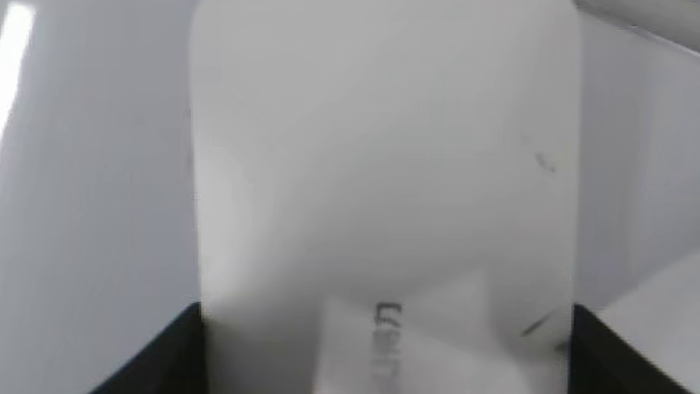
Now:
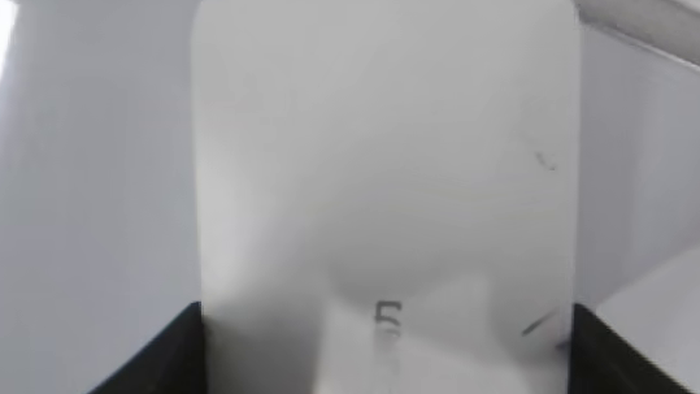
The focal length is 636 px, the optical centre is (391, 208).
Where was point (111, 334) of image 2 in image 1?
hidden
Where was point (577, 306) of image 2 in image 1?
on the gripper
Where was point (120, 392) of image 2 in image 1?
on the gripper
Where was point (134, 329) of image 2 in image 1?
hidden
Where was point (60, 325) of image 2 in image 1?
hidden
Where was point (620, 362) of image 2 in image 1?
on the gripper
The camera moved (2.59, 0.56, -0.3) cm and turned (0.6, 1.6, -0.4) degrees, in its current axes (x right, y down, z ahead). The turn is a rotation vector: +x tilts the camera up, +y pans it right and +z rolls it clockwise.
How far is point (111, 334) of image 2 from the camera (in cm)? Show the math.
Same point in image 1: hidden, so can't triangulate
Depth: about 14.3 cm
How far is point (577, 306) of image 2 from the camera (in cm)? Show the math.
Same point in image 1: it moves with the camera, so can't triangulate
Depth: about 11.5 cm
